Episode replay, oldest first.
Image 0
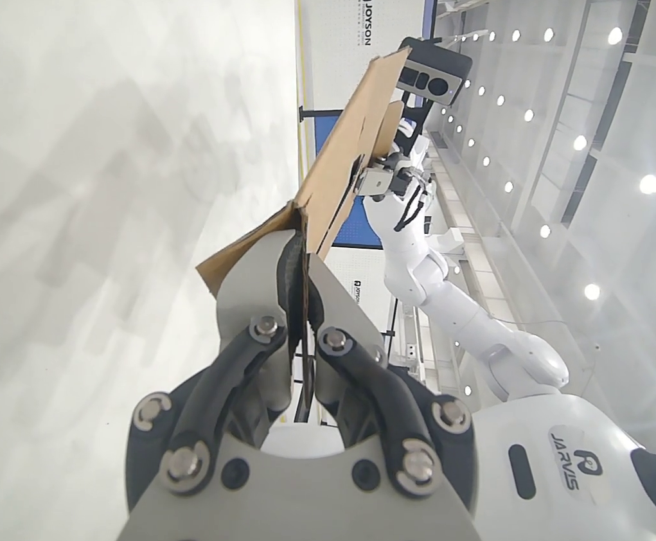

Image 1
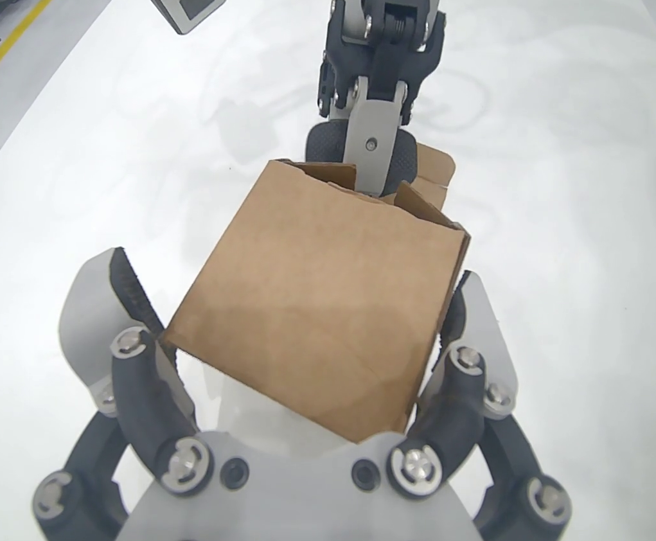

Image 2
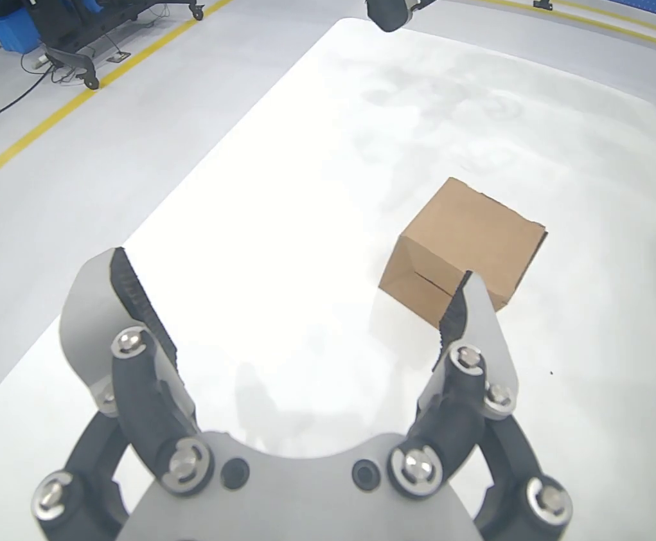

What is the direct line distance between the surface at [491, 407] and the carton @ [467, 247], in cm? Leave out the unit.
15.5
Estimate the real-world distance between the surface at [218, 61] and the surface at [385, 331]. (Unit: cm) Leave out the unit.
200.3
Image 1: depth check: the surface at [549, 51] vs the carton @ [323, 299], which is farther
surface at [549, 51]
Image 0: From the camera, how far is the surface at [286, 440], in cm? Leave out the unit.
59.5
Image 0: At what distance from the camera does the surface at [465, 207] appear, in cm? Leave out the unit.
632.5
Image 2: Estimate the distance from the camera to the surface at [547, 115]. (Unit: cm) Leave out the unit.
45.2
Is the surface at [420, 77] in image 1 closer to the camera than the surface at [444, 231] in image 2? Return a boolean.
true
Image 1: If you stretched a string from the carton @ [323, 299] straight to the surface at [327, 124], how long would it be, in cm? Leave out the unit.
9.9
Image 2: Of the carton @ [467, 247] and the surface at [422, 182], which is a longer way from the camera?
surface at [422, 182]
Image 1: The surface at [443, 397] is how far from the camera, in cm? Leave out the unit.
7.7
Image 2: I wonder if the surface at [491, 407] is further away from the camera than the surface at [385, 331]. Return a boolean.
false
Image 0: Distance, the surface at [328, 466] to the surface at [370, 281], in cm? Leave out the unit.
384.5
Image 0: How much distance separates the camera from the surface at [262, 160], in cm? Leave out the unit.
45.3
